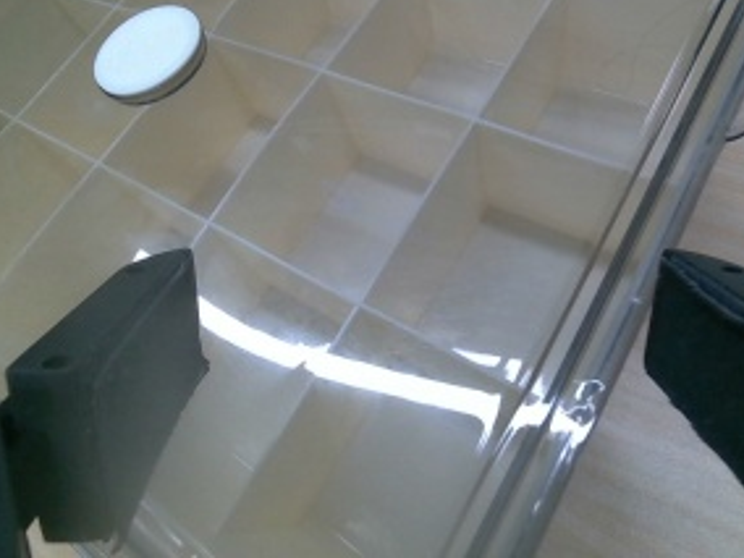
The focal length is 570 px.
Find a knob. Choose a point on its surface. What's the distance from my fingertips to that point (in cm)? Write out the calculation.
Where the fingertips would meet: at (416, 276), depth ~ 11.2 cm
Knob: at (148, 53), depth ~ 16.4 cm
Forward = object depth - fingertip depth = 16.4 - 11.2 = 5.2 cm
Right of the fingertips ~ -7.3 cm
Down from the fingertips ~ -6.1 cm
Total distance = sqrt(forward**2 + right**2 + down**2) = sqrt(5.2**2 + (-7.3)**2 + (-6.1)**2) = 10.8 cm
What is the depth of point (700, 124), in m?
0.110
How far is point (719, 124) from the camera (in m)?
0.110
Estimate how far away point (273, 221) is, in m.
0.197
